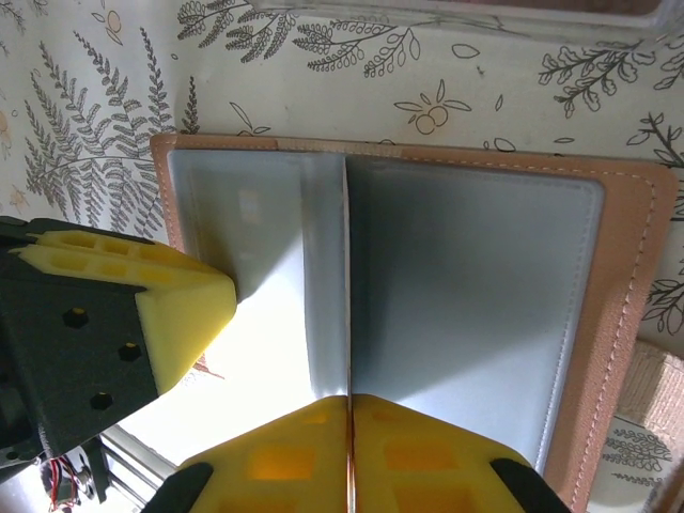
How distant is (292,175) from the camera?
123mm

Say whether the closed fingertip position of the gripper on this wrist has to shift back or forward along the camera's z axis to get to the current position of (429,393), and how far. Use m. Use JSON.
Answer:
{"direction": "forward", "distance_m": 0.033}

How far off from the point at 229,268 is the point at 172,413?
12.9cm

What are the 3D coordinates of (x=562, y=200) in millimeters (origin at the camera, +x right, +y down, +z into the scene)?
(48, -12, 92)

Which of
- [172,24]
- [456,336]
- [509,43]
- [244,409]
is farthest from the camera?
[244,409]

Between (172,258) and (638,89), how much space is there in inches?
5.64

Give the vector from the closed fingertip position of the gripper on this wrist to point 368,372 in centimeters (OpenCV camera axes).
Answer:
(0.6, 0.2, 4.3)

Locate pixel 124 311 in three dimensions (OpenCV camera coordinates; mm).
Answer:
(-61, 15, 115)

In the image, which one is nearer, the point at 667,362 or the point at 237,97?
the point at 667,362

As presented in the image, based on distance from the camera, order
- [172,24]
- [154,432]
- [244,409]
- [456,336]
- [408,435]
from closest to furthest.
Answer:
[408,435]
[456,336]
[172,24]
[244,409]
[154,432]

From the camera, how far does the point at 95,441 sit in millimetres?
315

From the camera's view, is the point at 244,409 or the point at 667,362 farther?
the point at 244,409

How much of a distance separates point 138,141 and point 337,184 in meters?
0.10

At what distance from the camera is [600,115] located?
8.7cm

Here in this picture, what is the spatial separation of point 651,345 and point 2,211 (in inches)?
13.42

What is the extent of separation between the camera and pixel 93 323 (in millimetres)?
113

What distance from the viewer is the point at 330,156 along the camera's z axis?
0.12 metres

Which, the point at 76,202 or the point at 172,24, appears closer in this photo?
the point at 172,24

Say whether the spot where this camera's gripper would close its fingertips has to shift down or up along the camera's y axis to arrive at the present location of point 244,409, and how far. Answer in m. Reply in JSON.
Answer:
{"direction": "down", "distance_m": 0.034}

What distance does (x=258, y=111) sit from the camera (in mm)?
133

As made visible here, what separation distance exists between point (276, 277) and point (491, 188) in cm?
7.5

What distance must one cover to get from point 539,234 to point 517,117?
0.03 metres

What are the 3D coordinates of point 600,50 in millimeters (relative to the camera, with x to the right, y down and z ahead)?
(52, -42, 83)

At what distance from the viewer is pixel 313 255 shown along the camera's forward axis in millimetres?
128

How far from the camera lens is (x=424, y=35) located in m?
0.10

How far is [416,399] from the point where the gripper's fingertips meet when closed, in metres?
0.04

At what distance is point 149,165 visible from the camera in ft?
0.56
